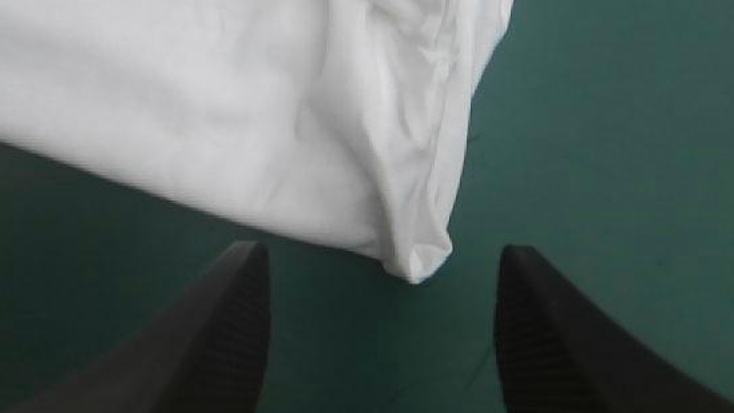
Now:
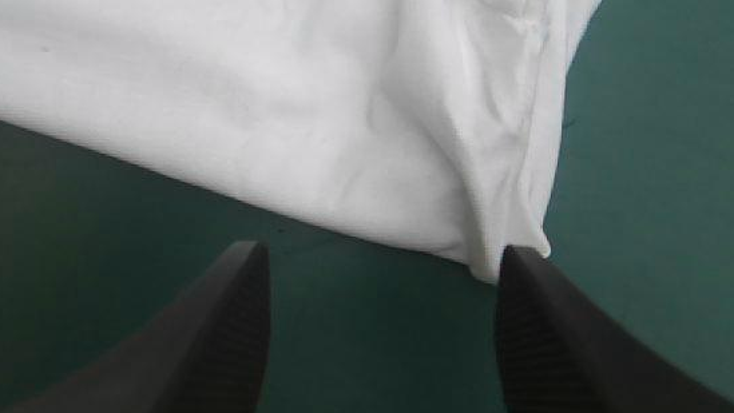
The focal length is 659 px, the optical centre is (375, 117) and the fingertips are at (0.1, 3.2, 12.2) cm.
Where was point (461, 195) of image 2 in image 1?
[375, 200]
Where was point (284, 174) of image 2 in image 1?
[216, 178]
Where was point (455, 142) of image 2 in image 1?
[371, 155]
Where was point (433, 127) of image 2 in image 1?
[353, 141]
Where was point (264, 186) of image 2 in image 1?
[196, 189]
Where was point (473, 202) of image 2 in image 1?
[386, 207]
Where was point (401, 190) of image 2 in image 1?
[323, 194]
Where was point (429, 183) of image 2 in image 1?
[348, 189]
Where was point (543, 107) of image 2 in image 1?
[450, 126]
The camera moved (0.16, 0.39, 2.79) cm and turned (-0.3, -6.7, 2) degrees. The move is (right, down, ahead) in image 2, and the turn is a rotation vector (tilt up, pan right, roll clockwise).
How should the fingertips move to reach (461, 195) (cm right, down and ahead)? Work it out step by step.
Same point in image 1: (375, 200)
Lens distortion: small
Corrected for the turn = (375, 200) rotated by (0.3, 6.7, -2) degrees = (455, 196)
Parallax in x = 455 - 461 = -6 px, too small to triangulate
Estimated depth: about 21.7 cm
Right of the camera = (x - centre x) * depth / focal length = (461 - 375) * 21.7 / 659 = 2.8 cm
Down from the camera = (y - centre y) * depth / focal length = (195 - 117) * 21.7 / 659 = 2.6 cm
Offset = (right, down, depth) - fingertips = (2.8, 2.6, 21.7) - (0.1, 3.2, 12.2) = (2.7, -0.6, 9.5) cm
Would closing now pinch that exact spot? no
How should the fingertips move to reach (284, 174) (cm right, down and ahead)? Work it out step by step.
Same point in image 1: (216, 178)
Lens distortion: small
Corrected for the turn = (216, 178) rotated by (0.3, 6.7, -2) degrees = (298, 177)
Parallax in x = 298 - 284 = 14 px
Pixels from centre = 298 - 375 = -77 px
Depth = (focal length * move right - pixels from centre * move ahead) / parallax = (659 * 0.16 - (-77) * 2.79) / 14 = (105.44 - (-214.83)) / 14 = 320.27 / 14 = 22.9 cm
Right of the camera = (x - centre x) * depth / focal length = (284 - 375) * 22.9 / 659 = -3.2 cm
Down from the camera = (y - centre y) * depth / focal length = (174 - 117) * 22.9 / 659 = 2.0 cm
Offset = (right, down, depth) - fingertips = (-3.2, 2.0, 22.9) - (0.1, 3.2, 12.2) = (-3.3, -1.2, 10.7) cm
Would closing now pinch that exact spot? no
